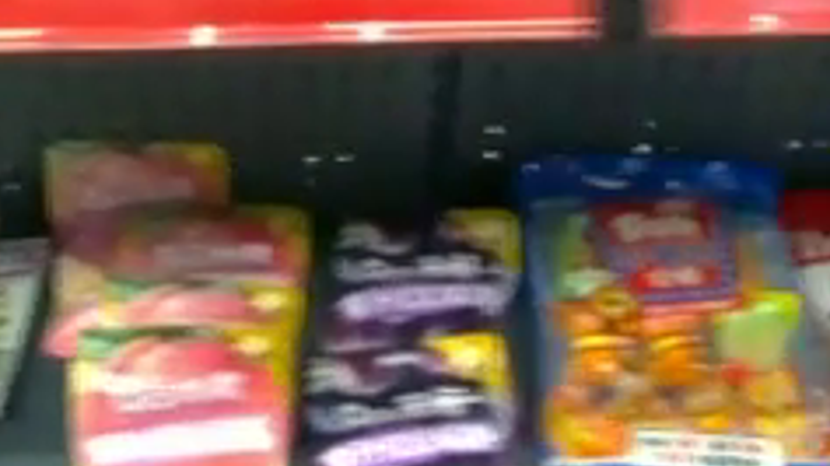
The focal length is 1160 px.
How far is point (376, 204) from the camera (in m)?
0.735
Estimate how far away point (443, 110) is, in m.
0.701
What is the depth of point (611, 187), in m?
0.707
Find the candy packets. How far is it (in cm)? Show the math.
Location: (393, 425)
Edge pixels: (303, 421), (517, 409)
Size in the image = sqrt((517 - 303)^2 + (421 - 409)^2) = 214 px
Actual size: about 11.6 cm
Distance from the camera = focal length * actual size / size in the image = 1160 * 11.6 / 214 = 62.9 cm
